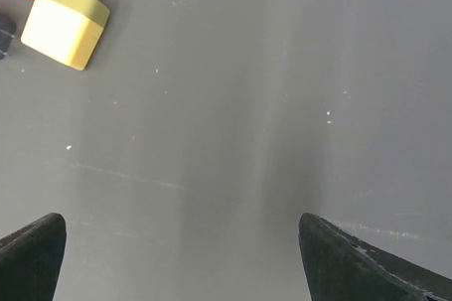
Before grasping the yellow adapter at [67, 21], does the gripper need to go left?
yes

How far forward along the gripper's pointing direction does the yellow adapter at [67, 21] sit relative to the gripper's fingertips? Give it in mm. Use a full sentence.
The approach-axis offset between the TCP and the yellow adapter at [67, 21] is 144 millimetres.

